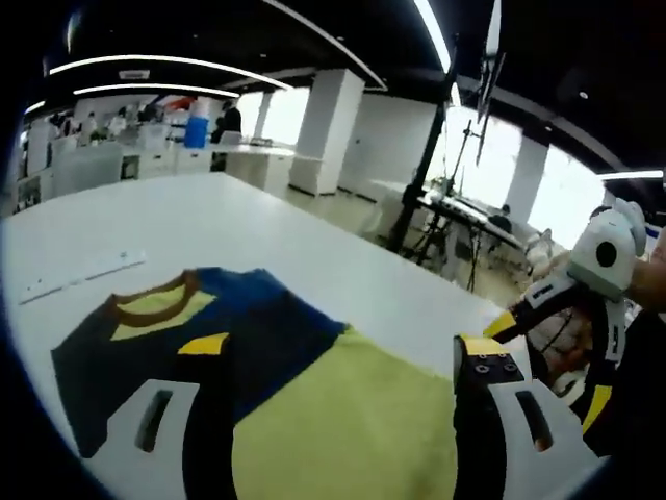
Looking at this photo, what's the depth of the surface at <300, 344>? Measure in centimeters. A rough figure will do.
21
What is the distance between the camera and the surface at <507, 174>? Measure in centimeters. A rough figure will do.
319
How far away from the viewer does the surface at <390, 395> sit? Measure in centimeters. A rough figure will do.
18
